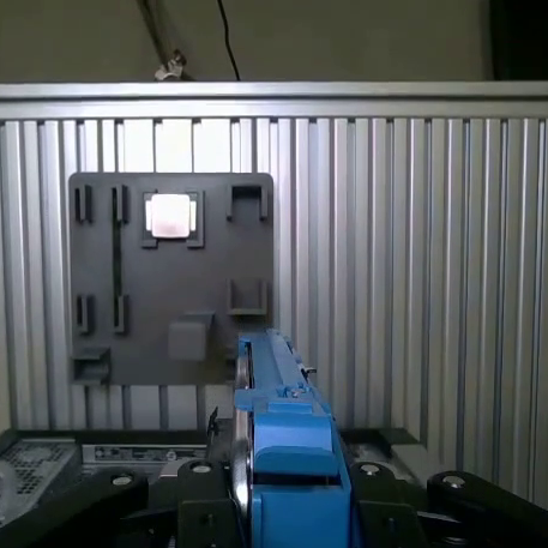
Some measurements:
Can I get the width of the grey plate in centimetres? Return JSON. Answer: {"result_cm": 20.7}
i need the depth for the small square chip
Give it in centimetres. Return JSON. Answer: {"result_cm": 47.3}
Which one is farther, camera-wise: the disk or the grey plate? Return JSON. Answer: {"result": "grey plate"}
Kindly provide the distance between the grey plate at (169, 282) and the small square chip at (170, 216). Give it in centimetres. Return JSON. Answer: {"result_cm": 6.6}
